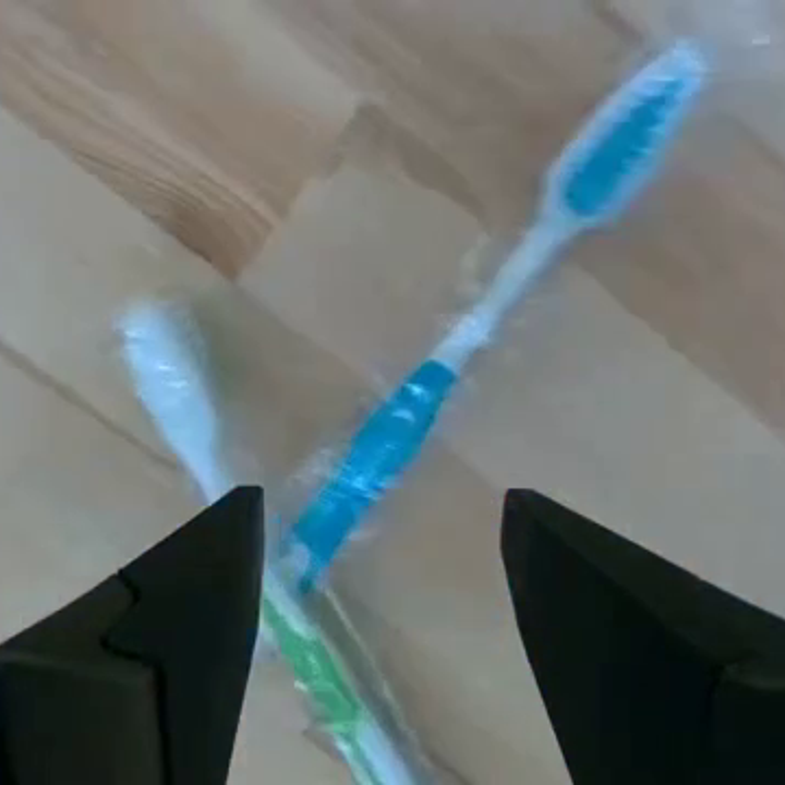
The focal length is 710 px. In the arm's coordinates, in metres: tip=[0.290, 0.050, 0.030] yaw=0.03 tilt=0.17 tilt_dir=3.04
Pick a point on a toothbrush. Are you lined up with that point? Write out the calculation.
Toothbrush: pixel (609, 162)
Where the gripper would land: (399, 428)
Error right in the picture ≈ 0.032 m
Error up in the picture ≈ 0.052 m
Picture right, in the arm's axes = (cos(yaw), sin(yaw)) = (cos(0.03), sin(0.03)) = (1.000, 0.030)
Picture up, in the arm's axes = (-sin(yaw), cos(yaw)) = (-0.030, 1.000)
Move = error right · picture right + error up · picture up = 0.032 · (1.000, 0.030) + 0.052 · (-0.030, 1.000) = (0.030, 0.053) m
Target = tip + move = (0.290, 0.050) + (0.030, 0.053) = (0.320, 0.103) m
Length of the move = √(0.030² + 0.053²) = 0.061 m
Lined up (within 0.02 m)? 0.061 ≥ 0.02, so no
